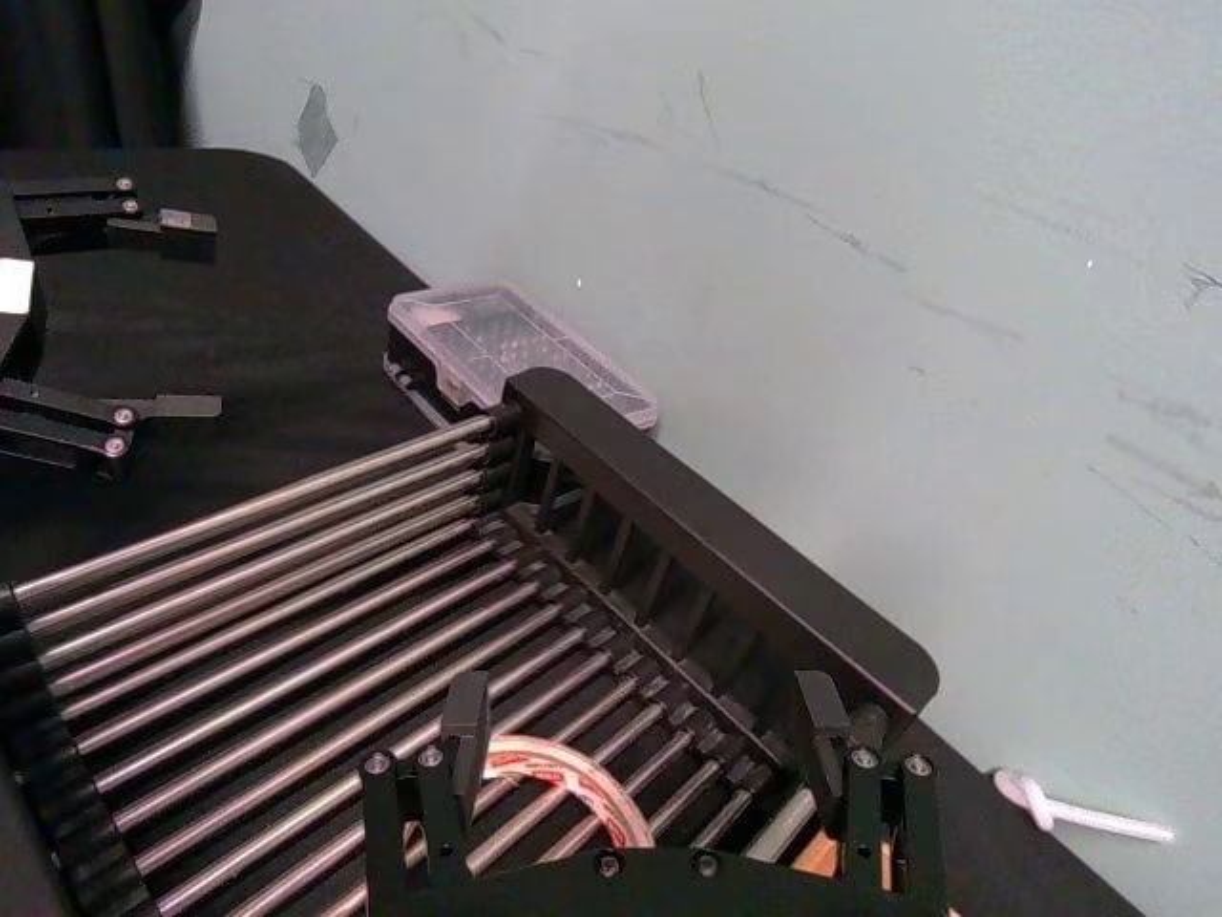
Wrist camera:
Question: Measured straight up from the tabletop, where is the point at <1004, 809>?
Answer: 0.0cm

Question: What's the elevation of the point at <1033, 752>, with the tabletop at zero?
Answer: 2.2cm

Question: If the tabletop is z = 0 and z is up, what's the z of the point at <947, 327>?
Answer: 16.5cm

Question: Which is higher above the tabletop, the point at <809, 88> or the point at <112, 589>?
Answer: The point at <809, 88>

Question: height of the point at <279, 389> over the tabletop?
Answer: 0.0cm

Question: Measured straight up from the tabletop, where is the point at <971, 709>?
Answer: 1.7cm

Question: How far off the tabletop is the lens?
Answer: 27.4cm

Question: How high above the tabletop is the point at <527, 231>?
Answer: 8.5cm

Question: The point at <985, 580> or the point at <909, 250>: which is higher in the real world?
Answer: The point at <909, 250>

